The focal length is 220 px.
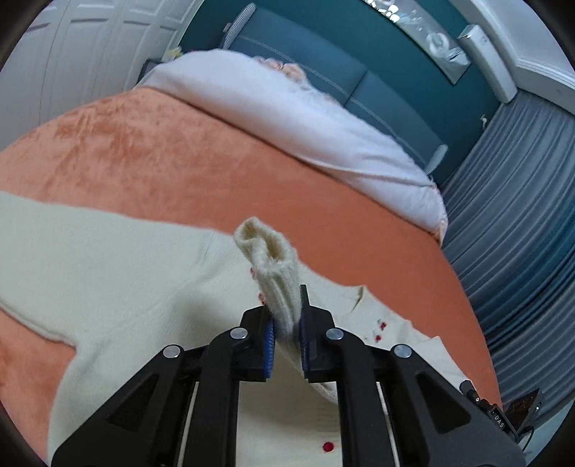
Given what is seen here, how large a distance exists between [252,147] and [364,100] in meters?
1.20

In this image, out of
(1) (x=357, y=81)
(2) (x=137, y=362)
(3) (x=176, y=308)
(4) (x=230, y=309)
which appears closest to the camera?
(2) (x=137, y=362)

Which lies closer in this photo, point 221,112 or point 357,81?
point 221,112

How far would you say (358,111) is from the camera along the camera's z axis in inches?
51.81

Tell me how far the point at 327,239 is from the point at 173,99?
60.4 cm

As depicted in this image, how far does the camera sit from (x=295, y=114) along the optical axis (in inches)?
24.38

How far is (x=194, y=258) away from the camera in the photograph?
22.3 cm

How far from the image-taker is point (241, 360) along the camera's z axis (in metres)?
0.07

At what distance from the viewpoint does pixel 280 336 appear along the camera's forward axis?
97 mm

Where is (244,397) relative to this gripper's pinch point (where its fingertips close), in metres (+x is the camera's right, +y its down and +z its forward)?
(-0.038, 0.112, 0.028)

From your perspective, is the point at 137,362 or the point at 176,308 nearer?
the point at 137,362

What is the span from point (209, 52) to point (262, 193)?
2.167 feet

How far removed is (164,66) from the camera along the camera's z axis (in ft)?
1.62

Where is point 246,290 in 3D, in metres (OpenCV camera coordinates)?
(-0.044, 0.060, 0.235)

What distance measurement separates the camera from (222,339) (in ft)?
0.24

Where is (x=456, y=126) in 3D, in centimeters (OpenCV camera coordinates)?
(155.0, -99.3, 139.6)

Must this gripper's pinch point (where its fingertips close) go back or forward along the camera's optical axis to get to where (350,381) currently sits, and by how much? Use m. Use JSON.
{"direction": "back", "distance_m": 0.078}

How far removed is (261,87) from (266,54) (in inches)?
32.56

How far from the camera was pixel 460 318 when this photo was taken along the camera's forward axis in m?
0.62

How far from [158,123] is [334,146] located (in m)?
0.53

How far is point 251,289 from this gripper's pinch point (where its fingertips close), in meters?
0.12

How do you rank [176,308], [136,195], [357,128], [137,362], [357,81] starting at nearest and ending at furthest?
[137,362], [176,308], [136,195], [357,128], [357,81]

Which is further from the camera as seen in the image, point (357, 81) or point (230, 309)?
point (357, 81)

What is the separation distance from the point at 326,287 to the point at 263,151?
0.42m

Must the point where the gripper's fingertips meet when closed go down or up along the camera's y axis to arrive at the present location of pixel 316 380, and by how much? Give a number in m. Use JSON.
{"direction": "down", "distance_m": 0.018}

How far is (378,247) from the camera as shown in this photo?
0.56 meters

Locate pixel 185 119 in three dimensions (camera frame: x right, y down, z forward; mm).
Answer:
(-256, -297, 468)
